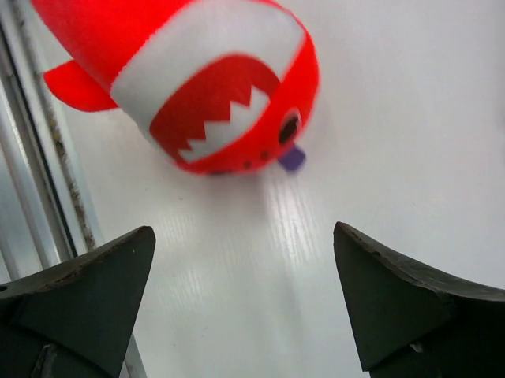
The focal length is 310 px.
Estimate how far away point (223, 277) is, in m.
0.291
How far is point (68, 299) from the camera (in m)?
0.081
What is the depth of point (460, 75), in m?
0.288
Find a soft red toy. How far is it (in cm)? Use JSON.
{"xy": [215, 78], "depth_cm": 14.1}
